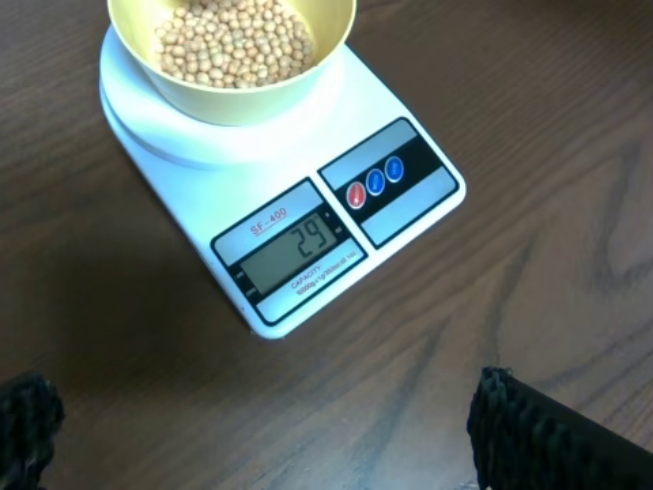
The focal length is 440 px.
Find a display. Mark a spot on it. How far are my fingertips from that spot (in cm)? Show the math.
Where the fingertips would meet: pixel (263, 401), depth ≈ 9.5 cm
Display: pixel (306, 240), depth ≈ 23.9 cm
Ahead = object depth − fingertip depth = 23.9 − 9.5 = 14.4 cm
Right of the fingertips ≈ 2.2 cm
Down from the fingertips ≈ -3.6 cm
Total distance = √(ahead² + right² + down²) = √(14.4² + 2.2² + (-3.6)²) = 15.0 cm
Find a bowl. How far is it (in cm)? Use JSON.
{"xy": [218, 106], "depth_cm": 20.9}
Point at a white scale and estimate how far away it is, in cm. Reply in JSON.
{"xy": [299, 195], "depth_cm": 24.4}
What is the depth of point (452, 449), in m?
0.223
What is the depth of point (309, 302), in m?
0.230
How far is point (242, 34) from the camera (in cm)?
24.8
